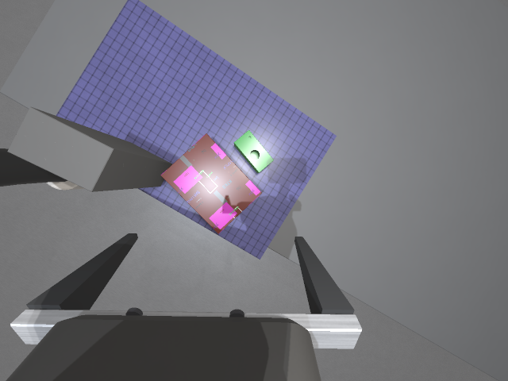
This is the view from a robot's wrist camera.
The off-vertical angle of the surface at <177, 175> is 90 deg.
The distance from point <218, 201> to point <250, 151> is 4.8 inches.
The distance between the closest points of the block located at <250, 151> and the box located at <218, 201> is 1.0 inches.
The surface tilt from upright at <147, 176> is 0 deg.
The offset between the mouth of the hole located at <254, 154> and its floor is 1.0 inches.
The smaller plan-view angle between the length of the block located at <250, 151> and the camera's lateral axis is 50 deg.
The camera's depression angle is 84 deg.
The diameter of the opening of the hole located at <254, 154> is 0.8 inches.
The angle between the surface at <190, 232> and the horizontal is 0 deg.
